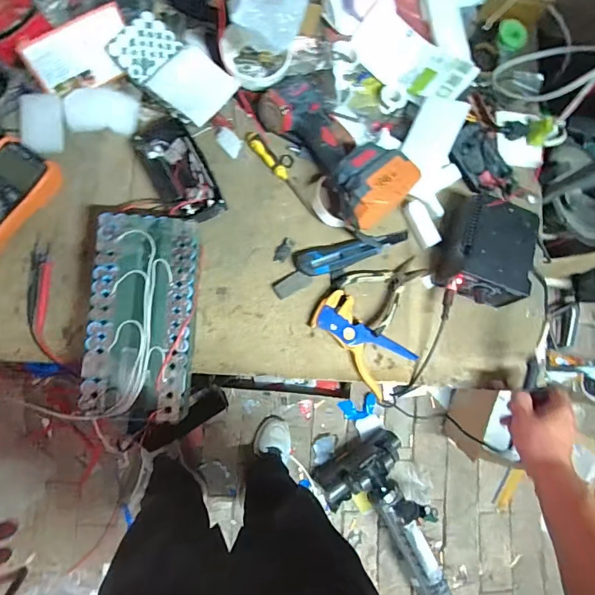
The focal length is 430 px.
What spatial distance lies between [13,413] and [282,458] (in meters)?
0.79

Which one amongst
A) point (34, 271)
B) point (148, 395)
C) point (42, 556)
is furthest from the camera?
point (42, 556)

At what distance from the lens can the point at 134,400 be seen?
54.8 centimetres

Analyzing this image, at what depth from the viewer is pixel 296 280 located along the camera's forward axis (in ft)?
2.17

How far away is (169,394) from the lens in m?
0.56

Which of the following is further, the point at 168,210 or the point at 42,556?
the point at 42,556

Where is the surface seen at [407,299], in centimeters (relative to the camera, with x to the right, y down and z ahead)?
(17.8, 0.3, 69.0)

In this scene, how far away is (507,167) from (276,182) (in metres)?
0.40

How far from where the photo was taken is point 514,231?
638 millimetres

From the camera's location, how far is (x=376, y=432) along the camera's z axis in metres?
1.35

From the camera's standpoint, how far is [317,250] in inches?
26.37

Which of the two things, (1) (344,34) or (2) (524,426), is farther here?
(1) (344,34)

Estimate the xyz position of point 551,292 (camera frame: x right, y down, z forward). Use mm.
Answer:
(867, -16, 1458)

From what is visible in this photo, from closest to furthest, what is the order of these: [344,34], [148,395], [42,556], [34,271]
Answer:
[148,395], [34,271], [344,34], [42,556]

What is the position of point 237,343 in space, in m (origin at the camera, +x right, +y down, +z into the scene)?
(-0.090, 0.068, 0.640)

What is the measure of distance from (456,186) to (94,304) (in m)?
0.59

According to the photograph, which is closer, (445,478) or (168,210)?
(168,210)

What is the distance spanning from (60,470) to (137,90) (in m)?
1.09

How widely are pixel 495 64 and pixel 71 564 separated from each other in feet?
5.30

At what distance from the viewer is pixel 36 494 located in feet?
4.04

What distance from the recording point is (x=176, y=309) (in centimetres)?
57.2

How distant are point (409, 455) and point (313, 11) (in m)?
1.26

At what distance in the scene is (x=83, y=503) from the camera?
4.070 feet
